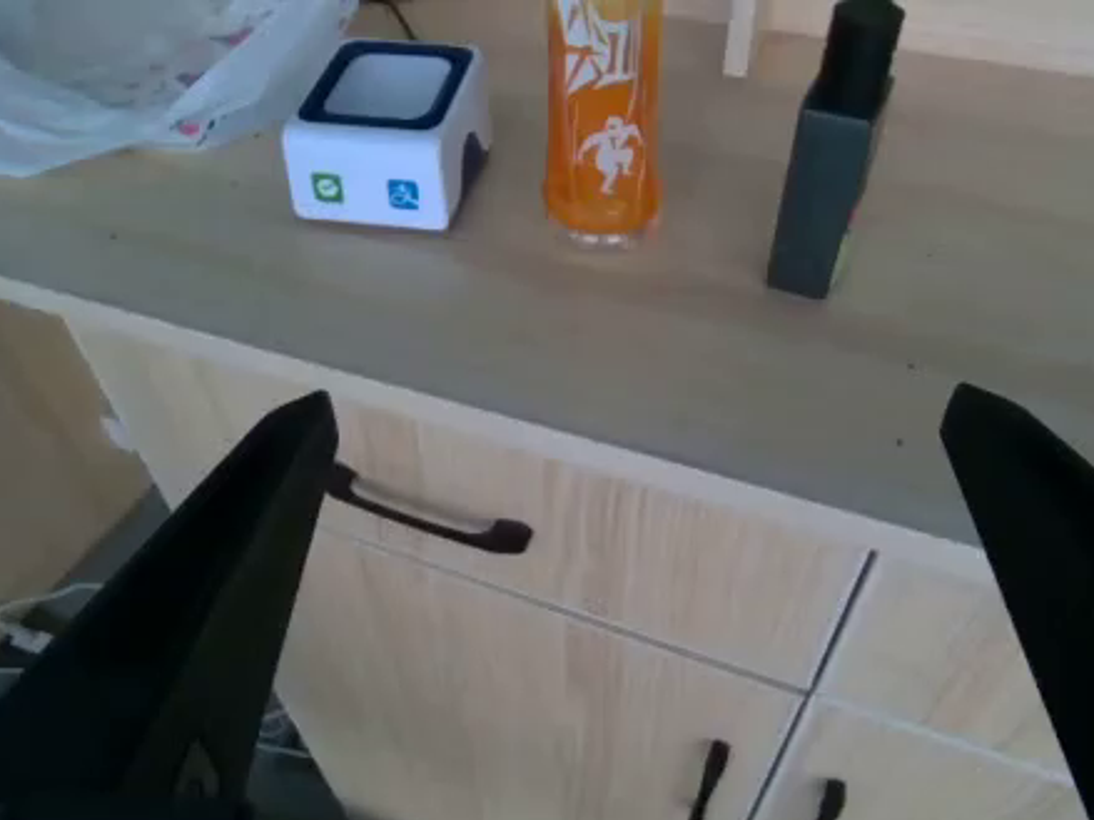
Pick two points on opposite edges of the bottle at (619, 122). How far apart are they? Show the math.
True size ≈ 5.5 cm
Opposite edges: (550, 122), (657, 123)
Apparent size = √((657 - 550)² + (123 - 122)²) = 107 px
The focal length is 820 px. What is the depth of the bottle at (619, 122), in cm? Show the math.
Distance = focal length × true size / apparent size = 820 × 5.5 / 107 = 42.1 cm
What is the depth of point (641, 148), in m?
0.425
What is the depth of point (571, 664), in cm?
53.8
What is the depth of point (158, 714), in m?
0.068
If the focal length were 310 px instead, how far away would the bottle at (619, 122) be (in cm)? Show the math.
Distance = focal length × true size / apparent size = 310 × 5.5 / 107 = 15.9 cm
